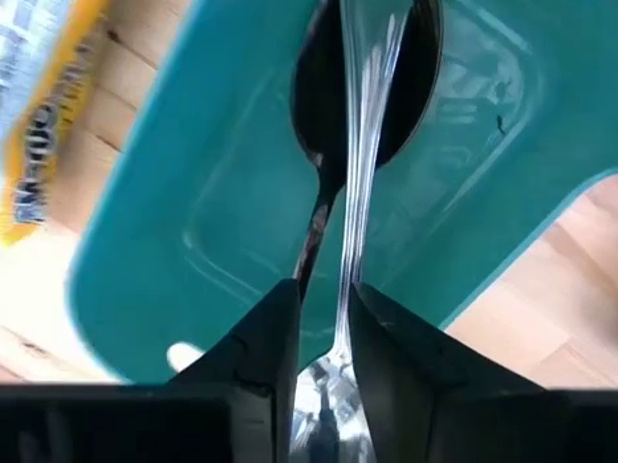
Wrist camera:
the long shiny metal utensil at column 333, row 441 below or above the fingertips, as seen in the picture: below
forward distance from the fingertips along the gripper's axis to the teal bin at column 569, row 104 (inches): 1.3
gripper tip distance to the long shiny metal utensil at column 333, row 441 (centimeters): 4.4
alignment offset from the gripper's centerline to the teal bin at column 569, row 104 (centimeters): 7.1 to the right / 4.6 up
